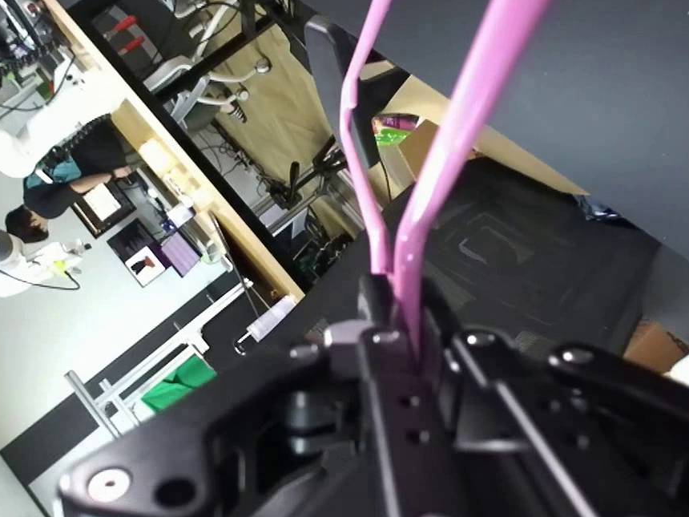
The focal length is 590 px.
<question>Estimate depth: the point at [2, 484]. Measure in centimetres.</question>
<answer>373.1 cm.</answer>
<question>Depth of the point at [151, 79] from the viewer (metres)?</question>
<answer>2.402 m.</answer>
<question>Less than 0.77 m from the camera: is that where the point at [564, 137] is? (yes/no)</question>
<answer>Yes.</answer>
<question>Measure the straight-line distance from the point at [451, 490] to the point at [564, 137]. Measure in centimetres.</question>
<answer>34.5 cm.</answer>
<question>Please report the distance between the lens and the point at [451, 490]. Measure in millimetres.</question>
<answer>78 mm.</answer>
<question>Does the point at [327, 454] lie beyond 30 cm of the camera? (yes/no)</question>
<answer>No.</answer>
